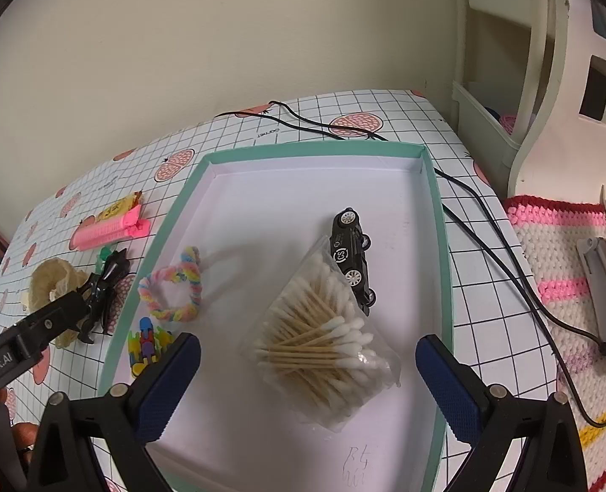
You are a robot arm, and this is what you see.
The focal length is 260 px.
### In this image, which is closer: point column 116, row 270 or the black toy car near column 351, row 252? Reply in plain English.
Between point column 116, row 270 and the black toy car near column 351, row 252, the one closer to the camera is the black toy car near column 351, row 252.

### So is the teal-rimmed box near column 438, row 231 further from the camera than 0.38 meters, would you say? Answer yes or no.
no

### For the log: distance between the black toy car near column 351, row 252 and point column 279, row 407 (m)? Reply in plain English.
The straight-line distance between the black toy car near column 351, row 252 and point column 279, row 407 is 0.107 meters.

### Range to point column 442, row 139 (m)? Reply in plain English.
The range from the camera to point column 442, row 139 is 0.261 meters.

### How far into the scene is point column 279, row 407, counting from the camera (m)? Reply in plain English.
The distance between the lens and point column 279, row 407 is 0.139 meters.

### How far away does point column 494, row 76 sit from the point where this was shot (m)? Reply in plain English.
Looking through the camera, point column 494, row 76 is about 0.302 meters away.

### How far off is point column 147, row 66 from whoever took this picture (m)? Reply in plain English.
Along the camera's viewing axis, point column 147, row 66 is 0.335 meters out.

